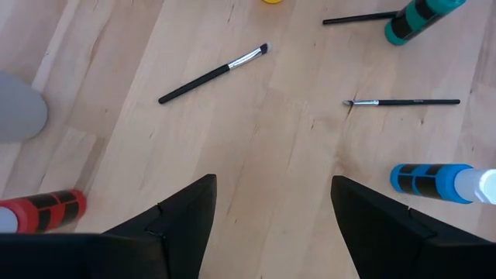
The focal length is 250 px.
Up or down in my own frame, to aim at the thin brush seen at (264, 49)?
up
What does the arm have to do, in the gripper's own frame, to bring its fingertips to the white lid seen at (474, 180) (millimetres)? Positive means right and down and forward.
[164, 39, 75]
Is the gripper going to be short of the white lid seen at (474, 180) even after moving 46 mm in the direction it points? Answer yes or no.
yes
